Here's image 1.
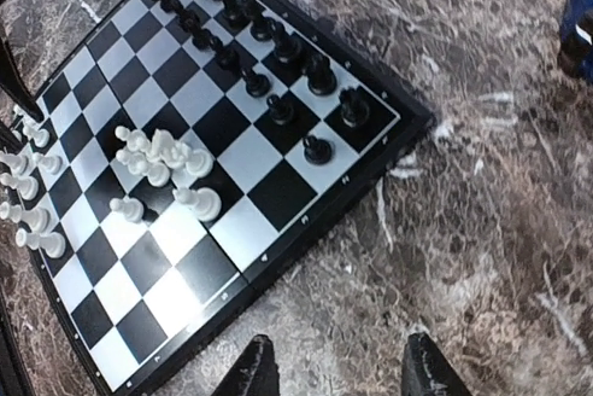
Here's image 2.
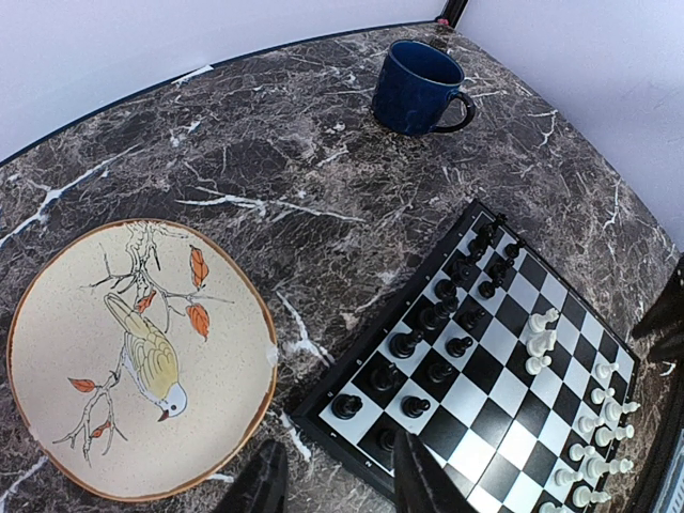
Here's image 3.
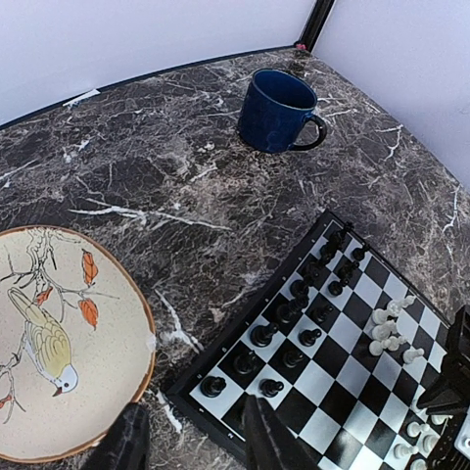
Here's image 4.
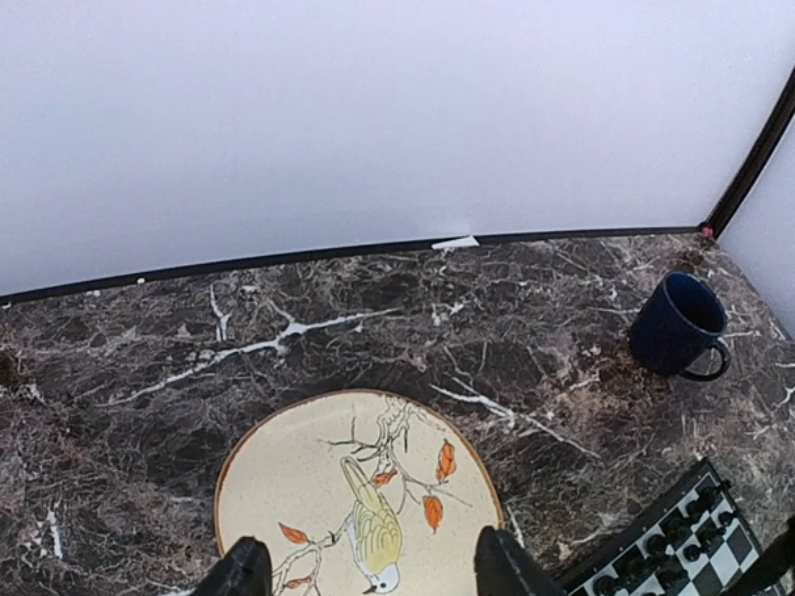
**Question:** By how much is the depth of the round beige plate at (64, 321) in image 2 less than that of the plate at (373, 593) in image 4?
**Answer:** 4.3cm.

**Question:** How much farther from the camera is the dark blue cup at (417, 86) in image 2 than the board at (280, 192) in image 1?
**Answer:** 10.7cm.

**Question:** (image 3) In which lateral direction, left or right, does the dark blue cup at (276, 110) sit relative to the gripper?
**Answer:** Right.

